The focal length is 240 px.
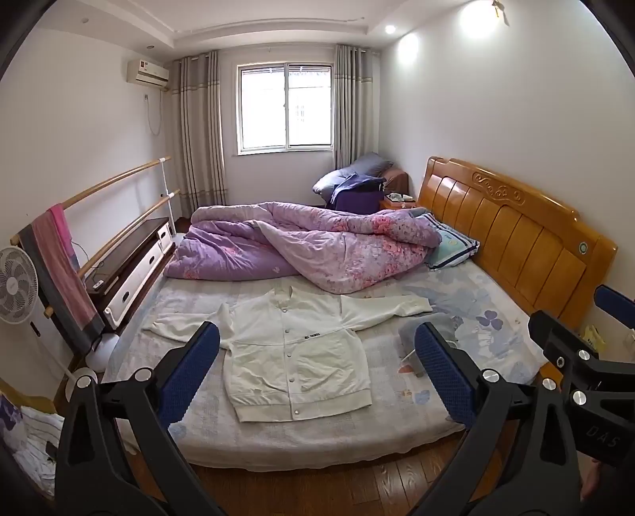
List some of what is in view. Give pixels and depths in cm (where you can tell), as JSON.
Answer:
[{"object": "wooden headboard", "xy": [516, 242], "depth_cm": 107.4}, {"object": "crumpled purple floral quilt", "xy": [302, 246], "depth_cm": 132.9}, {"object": "fan", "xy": [16, 286]}, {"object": "white snap-button jacket", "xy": [294, 357], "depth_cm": 86.4}, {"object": "low cabinet", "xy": [135, 262], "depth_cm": 177.8}]

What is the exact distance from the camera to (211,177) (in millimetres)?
3181

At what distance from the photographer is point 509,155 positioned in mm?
1121

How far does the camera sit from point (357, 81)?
9.256ft

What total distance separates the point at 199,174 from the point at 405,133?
286.8 centimetres

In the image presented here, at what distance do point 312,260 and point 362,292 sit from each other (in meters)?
0.312

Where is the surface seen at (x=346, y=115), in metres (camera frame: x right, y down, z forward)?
(0.417, -2.015, 3.047)

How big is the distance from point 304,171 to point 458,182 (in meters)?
2.337

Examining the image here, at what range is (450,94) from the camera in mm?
1562

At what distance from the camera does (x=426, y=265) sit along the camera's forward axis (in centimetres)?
145.3

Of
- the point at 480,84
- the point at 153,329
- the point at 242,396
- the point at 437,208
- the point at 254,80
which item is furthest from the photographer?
the point at 254,80

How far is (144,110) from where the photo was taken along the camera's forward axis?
2070mm

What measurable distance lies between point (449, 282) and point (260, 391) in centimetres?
118.6

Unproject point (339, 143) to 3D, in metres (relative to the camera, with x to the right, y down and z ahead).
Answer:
(0.329, -1.624, 3.232)

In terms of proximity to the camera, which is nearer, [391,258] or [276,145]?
[391,258]

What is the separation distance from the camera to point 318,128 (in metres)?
3.283

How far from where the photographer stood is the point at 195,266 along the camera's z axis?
127.6cm

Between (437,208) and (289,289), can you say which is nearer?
(289,289)
